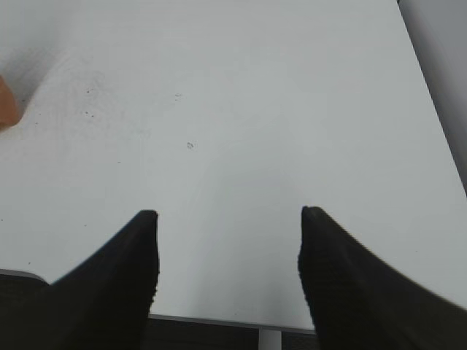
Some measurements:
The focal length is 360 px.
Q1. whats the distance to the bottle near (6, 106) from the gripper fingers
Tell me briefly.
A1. The separation between the fingertips and the bottle near (6, 106) measures 37.1 centimetres.

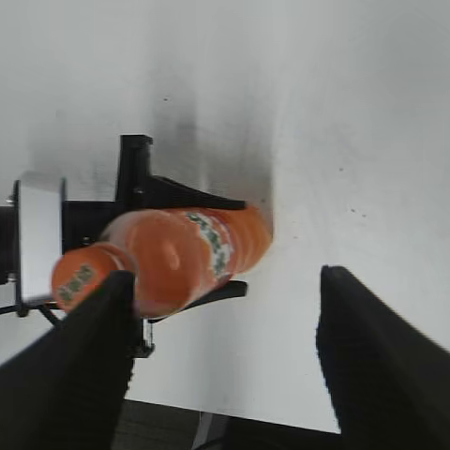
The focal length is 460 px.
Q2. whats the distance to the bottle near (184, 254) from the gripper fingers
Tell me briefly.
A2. The separation between the fingertips and the bottle near (184, 254) measures 11.9 centimetres.

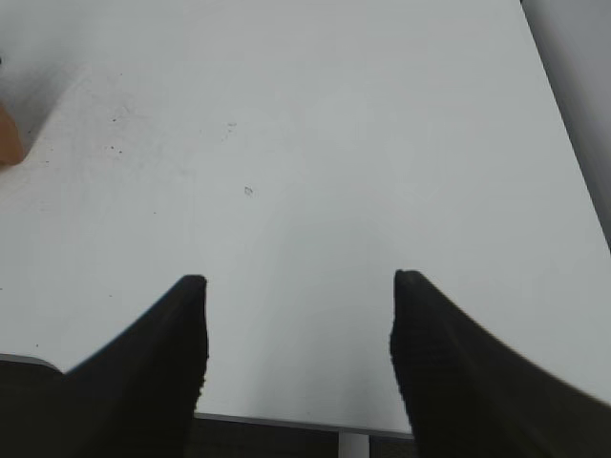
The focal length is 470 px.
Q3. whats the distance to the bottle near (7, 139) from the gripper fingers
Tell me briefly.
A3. The separation between the fingertips and the bottle near (7, 139) measures 37.1 centimetres.

